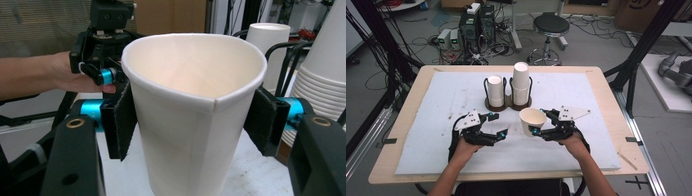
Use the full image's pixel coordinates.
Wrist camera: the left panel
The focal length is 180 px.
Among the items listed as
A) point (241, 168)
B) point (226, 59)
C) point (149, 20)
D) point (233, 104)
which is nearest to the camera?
point (233, 104)

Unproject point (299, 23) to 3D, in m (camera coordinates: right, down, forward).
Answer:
(1.835, -1.075, 2.543)

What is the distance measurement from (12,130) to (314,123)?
1415mm

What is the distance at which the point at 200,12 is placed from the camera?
6.127 feet

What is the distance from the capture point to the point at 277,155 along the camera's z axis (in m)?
0.225

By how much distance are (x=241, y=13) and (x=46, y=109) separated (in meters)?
1.581

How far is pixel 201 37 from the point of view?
0.314ft

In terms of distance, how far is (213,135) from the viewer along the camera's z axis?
2.60 inches

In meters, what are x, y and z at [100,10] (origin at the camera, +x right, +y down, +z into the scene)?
(-0.085, -0.102, 0.208)

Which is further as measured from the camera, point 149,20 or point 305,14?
point 305,14

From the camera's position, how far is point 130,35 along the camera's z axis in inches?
9.61

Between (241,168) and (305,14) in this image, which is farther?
(305,14)

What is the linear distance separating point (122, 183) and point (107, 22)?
0.650ft

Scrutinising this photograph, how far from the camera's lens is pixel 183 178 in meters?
0.083

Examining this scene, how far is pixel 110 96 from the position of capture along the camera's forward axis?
10.88 inches

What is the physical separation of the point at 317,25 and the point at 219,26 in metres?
1.800

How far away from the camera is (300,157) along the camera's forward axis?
0.226 feet
